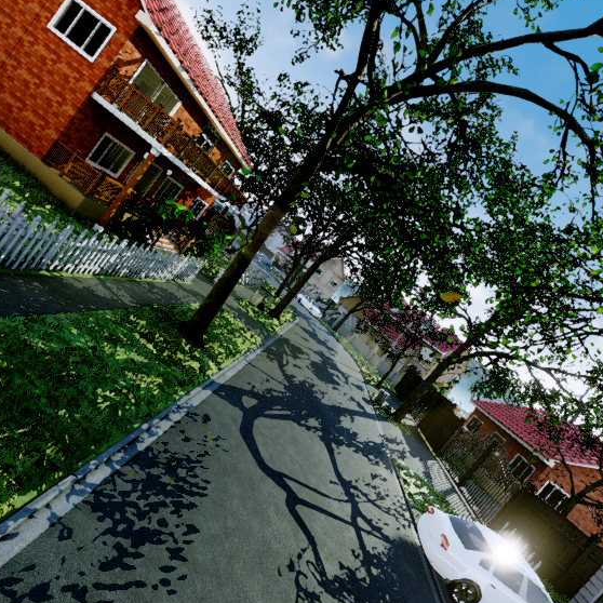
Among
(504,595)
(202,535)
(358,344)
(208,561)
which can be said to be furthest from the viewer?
(358,344)

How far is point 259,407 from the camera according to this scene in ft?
31.4

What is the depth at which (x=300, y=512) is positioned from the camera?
6701 mm

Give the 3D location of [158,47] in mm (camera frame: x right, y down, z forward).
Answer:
(-5126, -9175, 12821)

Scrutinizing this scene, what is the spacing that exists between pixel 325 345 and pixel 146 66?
68.8 feet

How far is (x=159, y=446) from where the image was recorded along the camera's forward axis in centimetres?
579

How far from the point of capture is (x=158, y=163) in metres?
17.4

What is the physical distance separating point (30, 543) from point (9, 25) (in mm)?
16404

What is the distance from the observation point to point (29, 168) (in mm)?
12408

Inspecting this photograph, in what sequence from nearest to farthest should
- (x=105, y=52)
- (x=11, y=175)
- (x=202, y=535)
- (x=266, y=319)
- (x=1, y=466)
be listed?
1. (x=1, y=466)
2. (x=202, y=535)
3. (x=11, y=175)
4. (x=105, y=52)
5. (x=266, y=319)

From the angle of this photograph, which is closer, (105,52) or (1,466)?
(1,466)

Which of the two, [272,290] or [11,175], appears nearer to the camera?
[11,175]

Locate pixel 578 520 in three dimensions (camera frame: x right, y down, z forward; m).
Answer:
(15.86, 12.51, 18.90)

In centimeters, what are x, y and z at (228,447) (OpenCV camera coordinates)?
(-144, 294, 700)

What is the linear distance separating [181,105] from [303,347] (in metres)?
13.9

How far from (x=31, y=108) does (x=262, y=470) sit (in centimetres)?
1411

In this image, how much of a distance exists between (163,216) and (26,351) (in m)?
10.4

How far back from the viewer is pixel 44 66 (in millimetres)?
12269

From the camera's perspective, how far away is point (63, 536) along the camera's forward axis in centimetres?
374

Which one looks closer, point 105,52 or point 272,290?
point 105,52

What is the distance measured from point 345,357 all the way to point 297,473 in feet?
73.7

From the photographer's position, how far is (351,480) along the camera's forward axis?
373 inches

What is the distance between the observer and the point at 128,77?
1292cm
